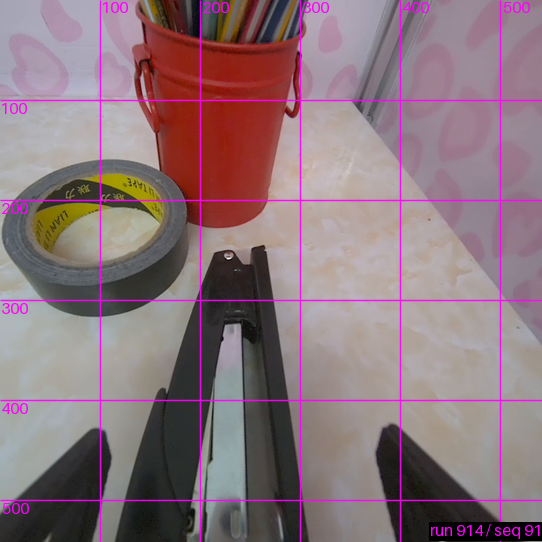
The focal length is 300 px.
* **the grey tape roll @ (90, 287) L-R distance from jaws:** 80 millimetres to the left
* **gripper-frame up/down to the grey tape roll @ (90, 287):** 8 millimetres up
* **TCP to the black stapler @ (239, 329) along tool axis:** 70 millimetres
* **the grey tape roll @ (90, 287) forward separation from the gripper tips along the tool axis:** 78 millimetres
